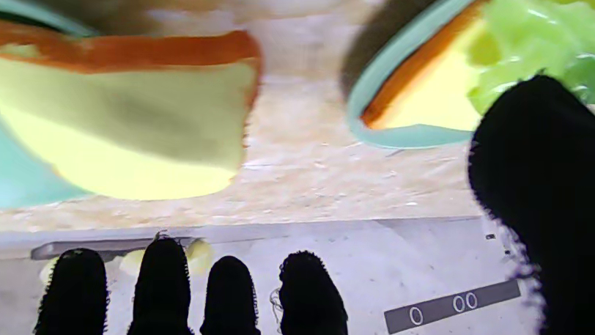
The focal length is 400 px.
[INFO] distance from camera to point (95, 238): 15.6 inches
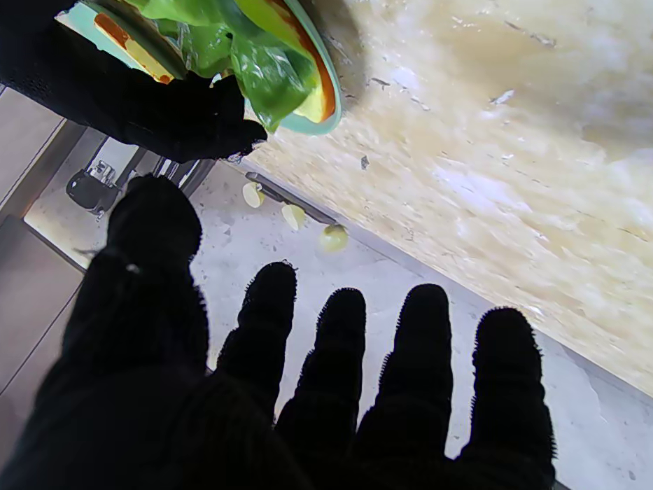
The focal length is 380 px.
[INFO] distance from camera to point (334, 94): 8.9 inches
